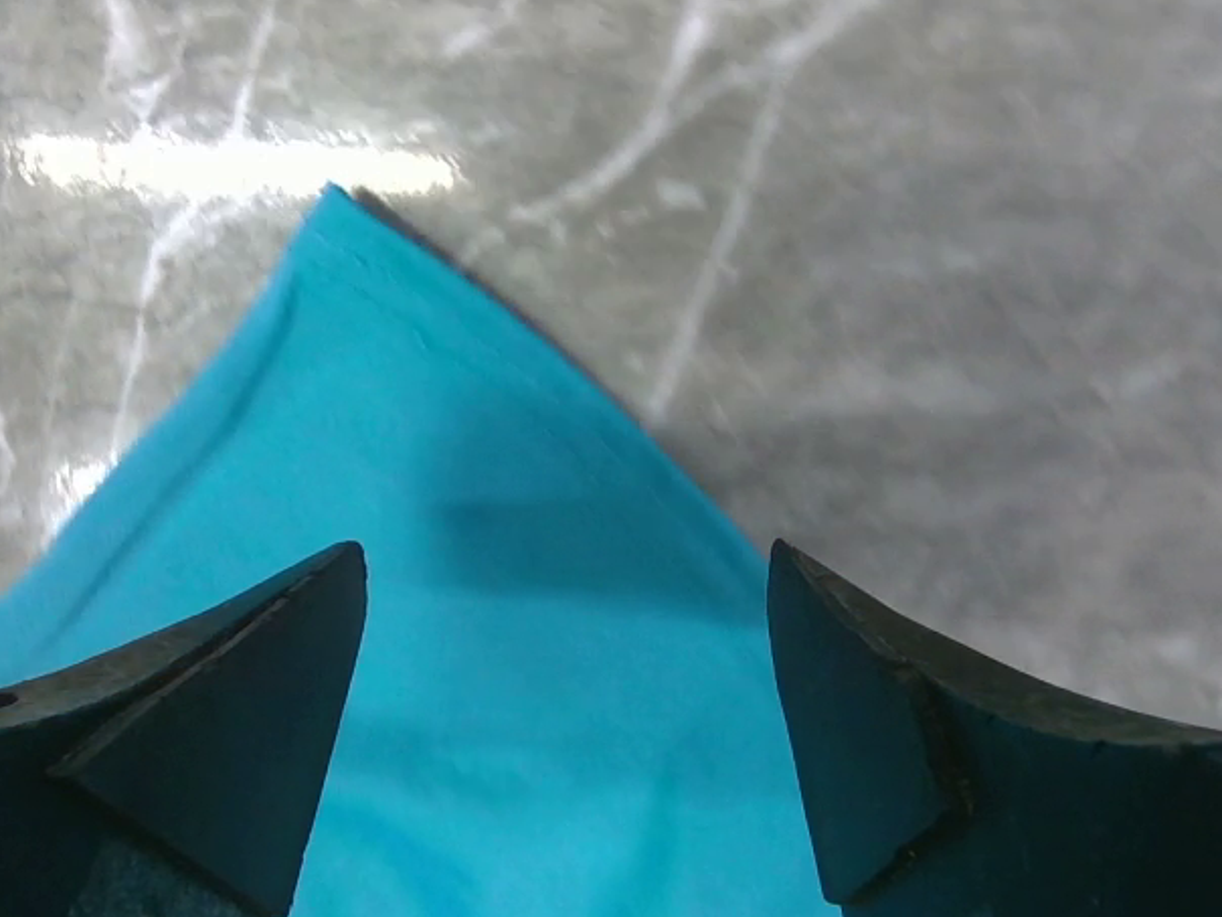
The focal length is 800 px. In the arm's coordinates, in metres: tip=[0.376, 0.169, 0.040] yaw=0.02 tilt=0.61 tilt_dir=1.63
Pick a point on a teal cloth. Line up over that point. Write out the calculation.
Teal cloth: at (563, 774)
Going straight down, the gripper lands at: (571, 517)
Offset right in the picture ≈ -0.003 m
Offset up in the picture ≈ -0.067 m
Picture right, in the arm's axes = (cos(yaw), sin(yaw)) = (cos(0.02), sin(0.02)) = (1.000, 0.020)
Picture up, in the arm's axes = (-sin(yaw), cos(yaw)) = (-0.020, 1.000)
Move = offset right × picture right + offset up × picture up = -0.003 × (1.000, 0.020) + (-0.067) × (-0.020, 1.000) = (-0.002, -0.067) m
New position = tip + move = (0.376, 0.169) + (-0.002, -0.067) = (0.374, 0.102) m
Distance to move = √((-0.002)² + (-0.067)²) = 0.067 m
Lined up already (within 0.02 m)? 0.067 ≥ 0.02, so no
